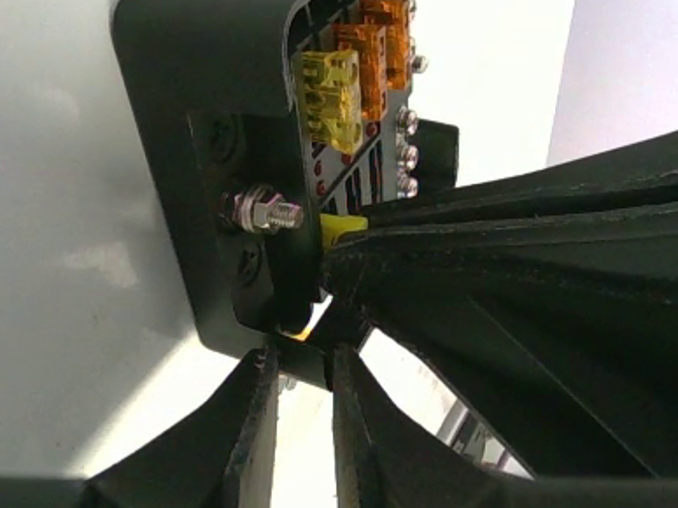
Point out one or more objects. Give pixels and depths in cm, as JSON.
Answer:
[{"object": "fuse box", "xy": [251, 76], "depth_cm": 10.4}]

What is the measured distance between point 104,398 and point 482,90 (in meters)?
0.27

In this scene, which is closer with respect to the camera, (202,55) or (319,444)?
(202,55)

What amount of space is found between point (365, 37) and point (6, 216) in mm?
71

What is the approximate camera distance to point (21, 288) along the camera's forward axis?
0.10 metres

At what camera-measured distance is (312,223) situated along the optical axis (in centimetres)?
13.7

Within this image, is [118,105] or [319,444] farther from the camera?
[319,444]

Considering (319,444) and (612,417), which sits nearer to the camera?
(612,417)

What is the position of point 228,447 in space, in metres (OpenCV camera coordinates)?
(-0.014, 0.025, 0.088)

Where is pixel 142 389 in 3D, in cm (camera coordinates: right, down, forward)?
(-4.1, 2.8, 13.9)

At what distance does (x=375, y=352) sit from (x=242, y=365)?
156 millimetres

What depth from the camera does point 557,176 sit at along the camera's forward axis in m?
0.12

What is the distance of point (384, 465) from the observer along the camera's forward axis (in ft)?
0.27

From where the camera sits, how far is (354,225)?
0.14m

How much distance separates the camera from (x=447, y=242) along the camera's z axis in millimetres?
123

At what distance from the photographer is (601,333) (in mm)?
108

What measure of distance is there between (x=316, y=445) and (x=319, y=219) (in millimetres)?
124

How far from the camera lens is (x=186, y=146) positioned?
0.12 meters
